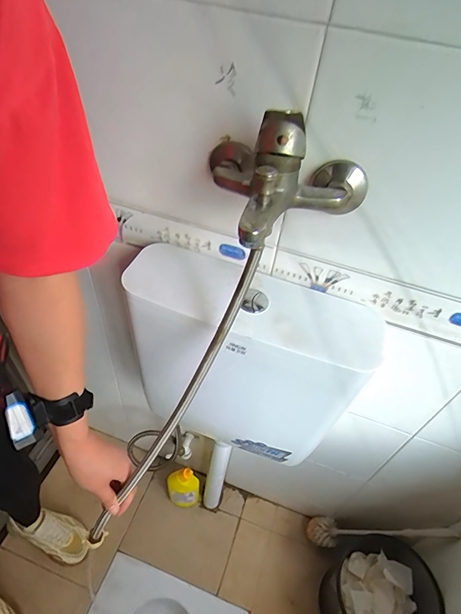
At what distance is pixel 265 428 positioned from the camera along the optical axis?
2.039 feet

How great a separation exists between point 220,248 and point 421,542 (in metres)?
0.829

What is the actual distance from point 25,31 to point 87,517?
1168 millimetres

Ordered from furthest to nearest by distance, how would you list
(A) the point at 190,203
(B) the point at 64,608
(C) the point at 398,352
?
1. (B) the point at 64,608
2. (C) the point at 398,352
3. (A) the point at 190,203

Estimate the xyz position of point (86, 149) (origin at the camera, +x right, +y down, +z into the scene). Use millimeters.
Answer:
(-122, -134, 318)

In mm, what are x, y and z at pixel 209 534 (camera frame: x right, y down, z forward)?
(-60, 641, 1057)

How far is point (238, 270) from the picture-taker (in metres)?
0.554

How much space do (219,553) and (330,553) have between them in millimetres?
302

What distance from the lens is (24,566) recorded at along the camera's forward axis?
3.164 ft

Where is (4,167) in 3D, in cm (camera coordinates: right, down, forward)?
(-16.3, -10.1, 27.1)

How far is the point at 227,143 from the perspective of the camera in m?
0.438

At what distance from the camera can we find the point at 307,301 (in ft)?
1.736

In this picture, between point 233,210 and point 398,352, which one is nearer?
point 233,210

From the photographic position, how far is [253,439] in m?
0.658

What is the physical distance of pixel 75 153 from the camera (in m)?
0.315

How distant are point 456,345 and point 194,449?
2.478ft

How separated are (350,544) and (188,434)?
50.5cm

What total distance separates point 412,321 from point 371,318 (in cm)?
6.2

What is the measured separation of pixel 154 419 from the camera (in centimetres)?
107.9

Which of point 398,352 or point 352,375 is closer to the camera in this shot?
point 352,375

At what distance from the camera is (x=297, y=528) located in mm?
1081

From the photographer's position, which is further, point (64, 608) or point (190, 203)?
point (64, 608)

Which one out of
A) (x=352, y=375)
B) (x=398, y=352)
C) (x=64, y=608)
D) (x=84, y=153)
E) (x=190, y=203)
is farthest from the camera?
(x=64, y=608)
